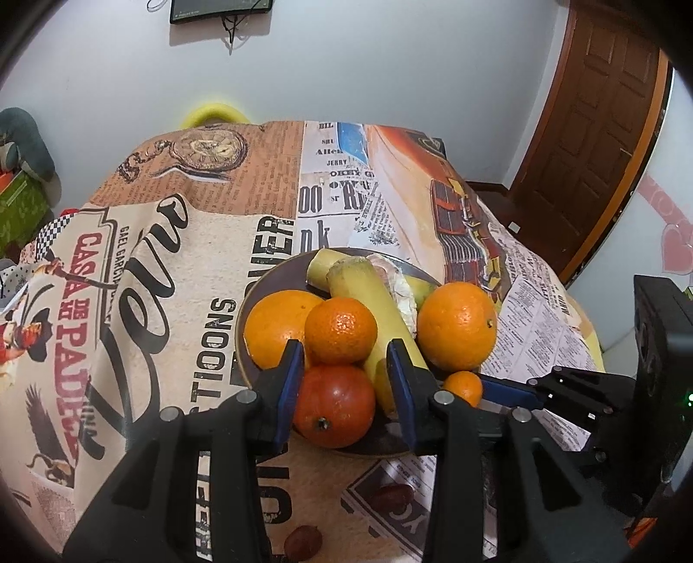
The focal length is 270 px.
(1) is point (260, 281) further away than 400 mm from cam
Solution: nope
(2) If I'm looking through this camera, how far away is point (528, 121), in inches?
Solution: I'd estimate 56.4 in.
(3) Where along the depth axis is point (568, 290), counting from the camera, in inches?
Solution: 39.7 in, roughly.
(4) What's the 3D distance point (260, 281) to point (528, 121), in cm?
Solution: Just about 226.6 cm.
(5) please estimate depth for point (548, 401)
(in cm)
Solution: 12.4 cm.
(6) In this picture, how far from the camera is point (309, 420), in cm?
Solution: I'd say 11.9 cm.
